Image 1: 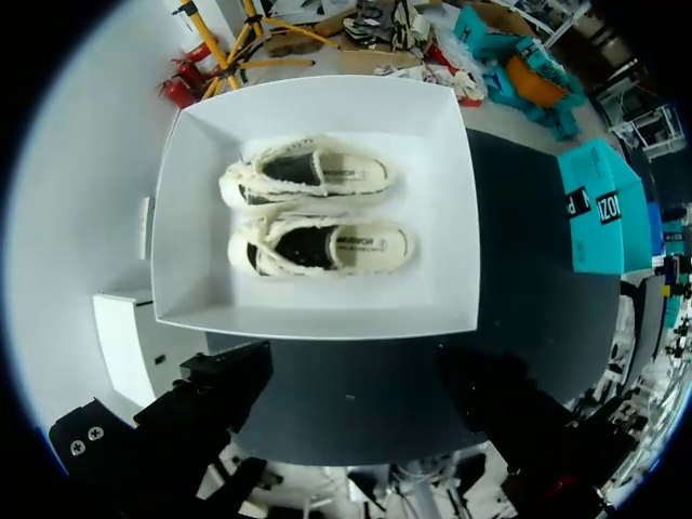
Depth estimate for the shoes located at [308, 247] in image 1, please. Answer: Around 29 cm.
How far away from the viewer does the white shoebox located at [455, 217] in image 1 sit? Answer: Around 26 cm.
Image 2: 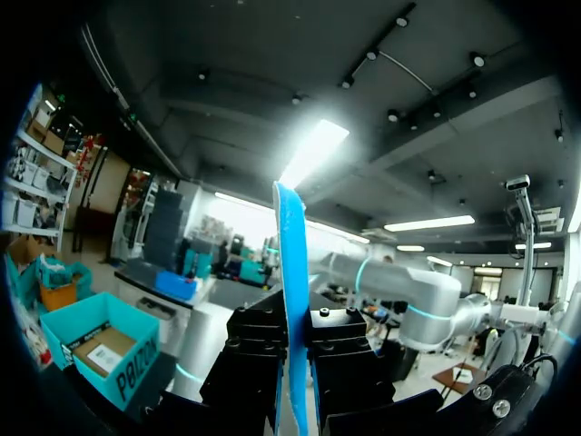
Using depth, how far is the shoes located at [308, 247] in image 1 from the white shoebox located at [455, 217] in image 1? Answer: Around 19 cm.
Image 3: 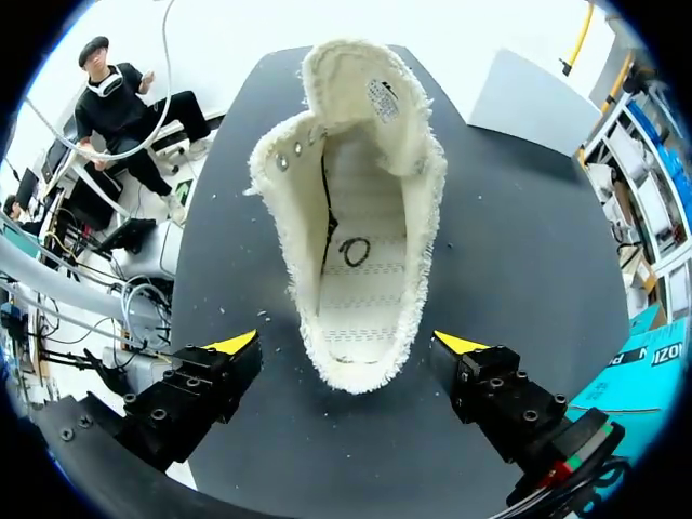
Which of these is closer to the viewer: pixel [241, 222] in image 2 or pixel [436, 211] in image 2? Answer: Pixel [436, 211] in image 2.
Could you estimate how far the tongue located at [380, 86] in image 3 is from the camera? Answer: Around 10 cm.
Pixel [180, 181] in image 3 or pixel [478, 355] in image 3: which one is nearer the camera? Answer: Pixel [478, 355] in image 3.
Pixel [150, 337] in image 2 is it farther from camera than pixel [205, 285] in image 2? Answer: No.
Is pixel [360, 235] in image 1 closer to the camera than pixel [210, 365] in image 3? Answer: No.
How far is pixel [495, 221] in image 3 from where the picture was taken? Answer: Around 20 cm.
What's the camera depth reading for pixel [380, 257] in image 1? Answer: Around 31 cm.
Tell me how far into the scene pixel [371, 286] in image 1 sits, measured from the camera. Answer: Around 35 cm.
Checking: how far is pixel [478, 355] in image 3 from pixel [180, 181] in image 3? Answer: Around 166 cm.
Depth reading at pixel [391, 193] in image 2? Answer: Around 349 cm.
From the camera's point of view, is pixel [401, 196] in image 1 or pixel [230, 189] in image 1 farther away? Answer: Pixel [401, 196] in image 1.
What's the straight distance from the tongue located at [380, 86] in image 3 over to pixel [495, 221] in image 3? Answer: Around 18 cm.
